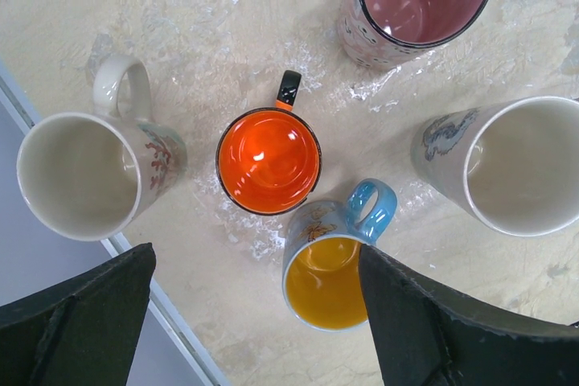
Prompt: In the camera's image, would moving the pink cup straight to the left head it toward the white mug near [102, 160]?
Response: yes

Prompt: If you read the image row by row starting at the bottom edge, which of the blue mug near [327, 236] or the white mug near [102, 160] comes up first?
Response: the blue mug

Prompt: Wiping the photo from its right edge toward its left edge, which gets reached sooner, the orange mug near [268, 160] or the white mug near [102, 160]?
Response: the orange mug

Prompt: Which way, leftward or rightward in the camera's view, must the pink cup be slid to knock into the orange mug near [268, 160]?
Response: leftward

